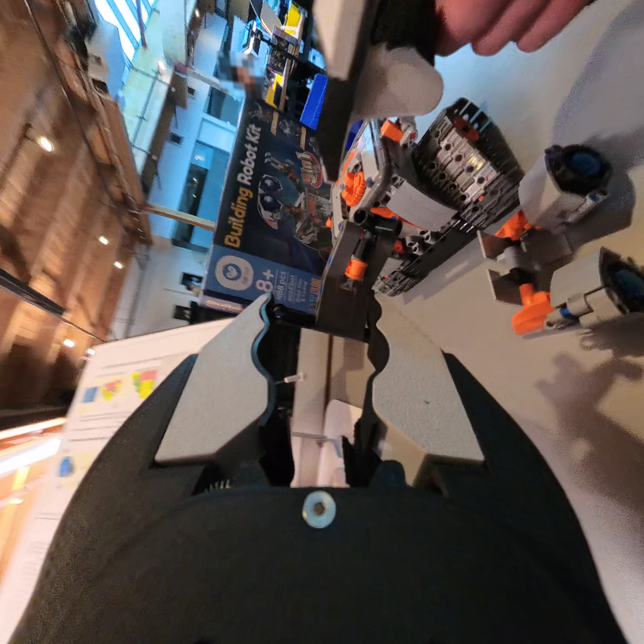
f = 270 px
1. How far is the spot at (x=321, y=316) located from the spot at (x=457, y=214), in cm? Return JSON.
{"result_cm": 17.4}
2. How much distance separates the camera from the spot at (x=324, y=155), in cm? Return JSON.
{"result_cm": 13.8}
3. Give me the depth of the spot at (x=523, y=443). Give it in cm. Return JSON.
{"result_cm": 6.4}
4. So how far is the spot at (x=406, y=399) from the spot at (x=324, y=155), in cm? Return JSON.
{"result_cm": 12.6}
5. Work out how far the spot at (x=274, y=245) is from the camera's viewpoint. Give it in cm. Return JSON.
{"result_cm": 36.2}
